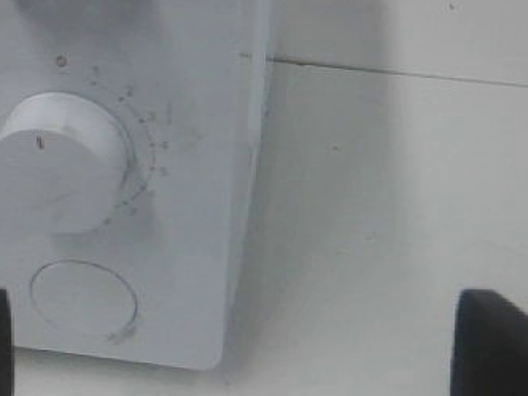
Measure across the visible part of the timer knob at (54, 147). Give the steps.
True size ≈ 4.0 cm
Endpoints: (54, 93), (54, 234)
Size in the image = 234 - 93 = 141 px
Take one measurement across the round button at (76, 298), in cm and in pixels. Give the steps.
True size ≈ 3.5 cm
Endpoints: (31, 290), (136, 309)
Size in the image = sqrt((136 - 31)^2 + (309 - 290)^2) = 107 px
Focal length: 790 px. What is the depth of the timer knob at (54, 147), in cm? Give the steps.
Depth = focal length * true size / size in the image = 790 * 4.0 / 141 = 22.4 cm
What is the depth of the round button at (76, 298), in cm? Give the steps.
Depth = focal length * true size / size in the image = 790 * 3.5 / 107 = 25.8 cm
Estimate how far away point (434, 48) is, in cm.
51.4
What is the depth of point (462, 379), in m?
0.117
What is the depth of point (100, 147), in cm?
20.8
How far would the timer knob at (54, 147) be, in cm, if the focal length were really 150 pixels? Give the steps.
Depth = focal length * true size / size in the image = 150 * 4.0 / 141 = 4.3 cm
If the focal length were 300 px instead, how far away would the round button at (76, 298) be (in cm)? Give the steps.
Depth = focal length * true size / size in the image = 300 * 3.5 / 107 = 9.8 cm
